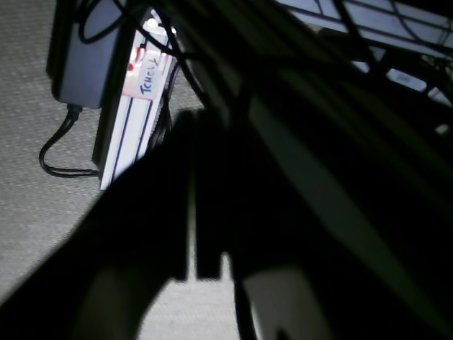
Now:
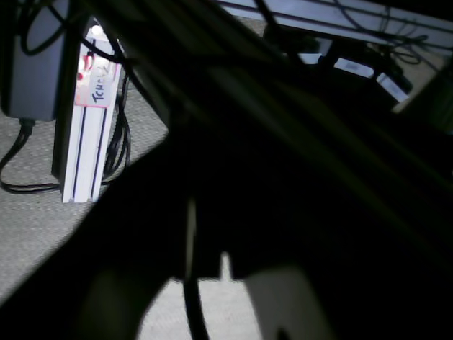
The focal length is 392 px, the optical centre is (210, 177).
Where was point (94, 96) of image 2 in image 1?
[142, 88]
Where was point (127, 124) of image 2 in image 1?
[170, 118]
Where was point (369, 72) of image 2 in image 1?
[421, 85]
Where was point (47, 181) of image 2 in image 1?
[87, 167]
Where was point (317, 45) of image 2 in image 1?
[370, 53]
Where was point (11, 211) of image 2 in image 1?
[50, 193]
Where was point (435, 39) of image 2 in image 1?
out of view
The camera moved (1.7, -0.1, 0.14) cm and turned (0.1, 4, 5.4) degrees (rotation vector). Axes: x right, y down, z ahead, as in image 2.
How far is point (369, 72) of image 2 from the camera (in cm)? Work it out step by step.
In image 1: (421, 85)
Lens distortion: small
Corrected for the turn = (421, 85) rotated by (-0.1, -4, -5.4) degrees = (378, 71)
Shift in x = 378 − 369 = 9 px, too small to triangulate
Depth by eye ≈ 73.7 cm
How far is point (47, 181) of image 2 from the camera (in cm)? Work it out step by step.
In image 1: (87, 167)
Lens distortion: small
Corrected for the turn = (87, 167) rotated by (-0.1, -4, -5.4) degrees = (56, 181)
Shift in x = 56 − 47 = 9 px, too small to triangulate
Depth by eye ≈ 70.5 cm
